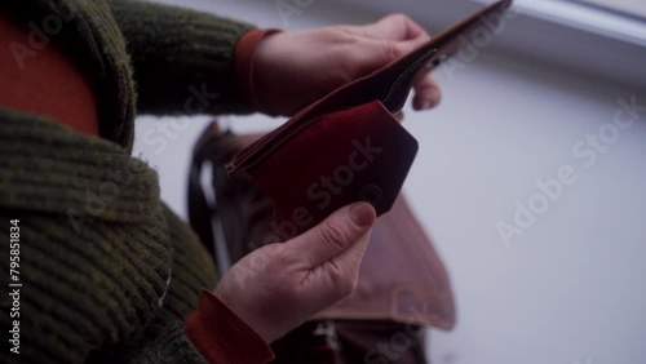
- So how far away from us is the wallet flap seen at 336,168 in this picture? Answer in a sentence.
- From the lens, the wallet flap seen at 336,168 is about 661 mm away.
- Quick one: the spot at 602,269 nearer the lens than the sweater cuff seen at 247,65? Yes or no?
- No
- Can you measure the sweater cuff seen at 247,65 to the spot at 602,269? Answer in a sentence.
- The segment joining the sweater cuff seen at 247,65 and the spot at 602,269 has a length of 436 mm.
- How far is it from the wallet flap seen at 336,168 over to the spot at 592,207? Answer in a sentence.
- The spot at 592,207 lies at a distance from the wallet flap seen at 336,168 of about 469 mm.
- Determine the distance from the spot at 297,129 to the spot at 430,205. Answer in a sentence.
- A string stretched from the spot at 297,129 to the spot at 430,205 would measure 427 mm.
